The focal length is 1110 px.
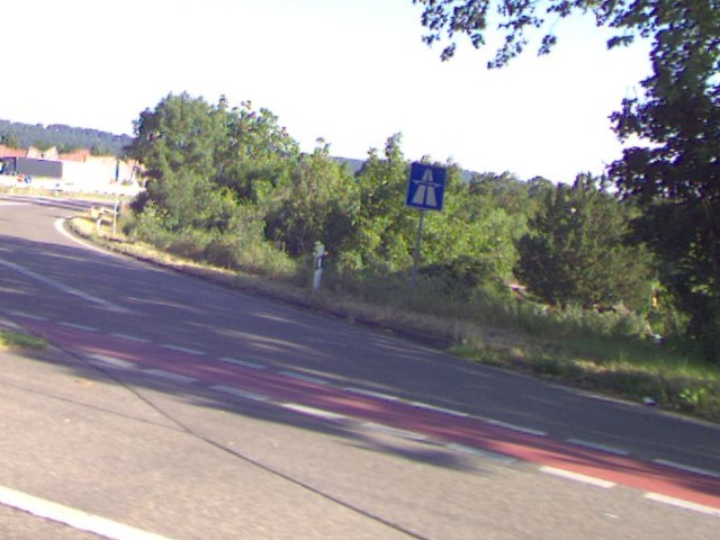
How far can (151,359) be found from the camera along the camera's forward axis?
424 inches

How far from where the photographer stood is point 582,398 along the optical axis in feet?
46.7

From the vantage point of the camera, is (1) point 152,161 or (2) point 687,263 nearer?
(2) point 687,263

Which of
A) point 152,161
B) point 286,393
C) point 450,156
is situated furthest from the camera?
point 152,161

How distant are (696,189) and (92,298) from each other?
1161cm

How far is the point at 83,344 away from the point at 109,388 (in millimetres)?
2325

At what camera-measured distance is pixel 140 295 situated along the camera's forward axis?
714 inches

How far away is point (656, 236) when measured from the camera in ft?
70.6

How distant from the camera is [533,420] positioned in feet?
37.0

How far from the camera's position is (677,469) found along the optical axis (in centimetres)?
983

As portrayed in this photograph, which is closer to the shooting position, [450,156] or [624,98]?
[624,98]

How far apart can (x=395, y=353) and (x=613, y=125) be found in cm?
660

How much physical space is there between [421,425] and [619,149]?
445 inches

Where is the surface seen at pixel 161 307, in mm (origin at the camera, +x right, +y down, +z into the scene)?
(-3011, 567, 16627)

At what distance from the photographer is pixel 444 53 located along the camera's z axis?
2145cm

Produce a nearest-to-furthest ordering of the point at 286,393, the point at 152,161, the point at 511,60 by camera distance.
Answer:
the point at 286,393, the point at 511,60, the point at 152,161

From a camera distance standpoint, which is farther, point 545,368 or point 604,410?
point 545,368

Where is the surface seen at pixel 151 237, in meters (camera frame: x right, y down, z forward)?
(-7.66, -1.10, 40.12)

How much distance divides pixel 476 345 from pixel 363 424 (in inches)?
330

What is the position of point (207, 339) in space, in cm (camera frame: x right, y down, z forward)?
(-186, 81, 1339)

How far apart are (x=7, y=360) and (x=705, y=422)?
848 cm

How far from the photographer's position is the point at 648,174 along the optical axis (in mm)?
20306

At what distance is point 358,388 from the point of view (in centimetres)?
1142
